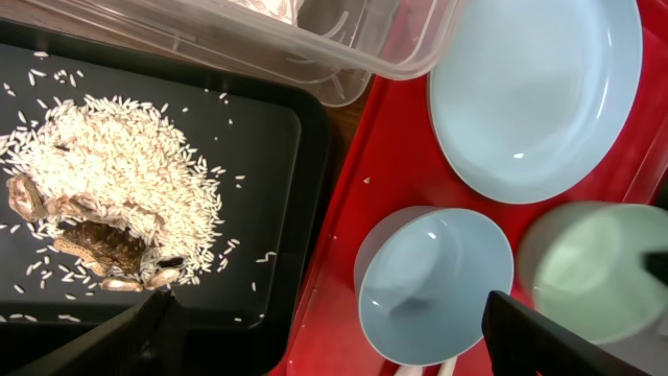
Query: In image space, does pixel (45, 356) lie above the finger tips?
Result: No.
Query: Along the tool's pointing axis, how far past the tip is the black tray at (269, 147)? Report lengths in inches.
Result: Something like 5.6 inches.
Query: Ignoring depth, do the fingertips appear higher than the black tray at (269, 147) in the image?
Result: No.
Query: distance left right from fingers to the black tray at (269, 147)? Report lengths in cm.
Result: From here, 4.2 centimeters left.
